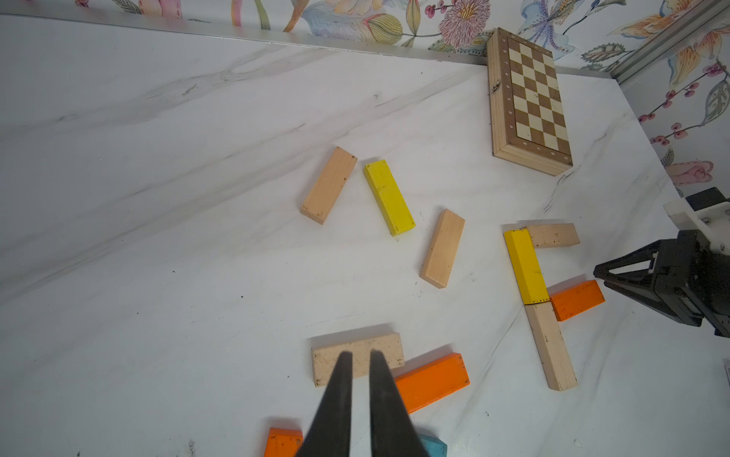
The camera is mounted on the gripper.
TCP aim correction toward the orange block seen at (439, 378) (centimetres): right 7.9; down 15.9
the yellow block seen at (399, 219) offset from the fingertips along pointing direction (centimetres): 20.8
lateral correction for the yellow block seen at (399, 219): right
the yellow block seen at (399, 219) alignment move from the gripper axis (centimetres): right 4.5; down 4.5
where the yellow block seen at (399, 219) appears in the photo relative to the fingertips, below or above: above
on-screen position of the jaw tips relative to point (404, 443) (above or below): above
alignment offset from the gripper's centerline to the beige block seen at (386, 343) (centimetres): right 2.5; down 12.7
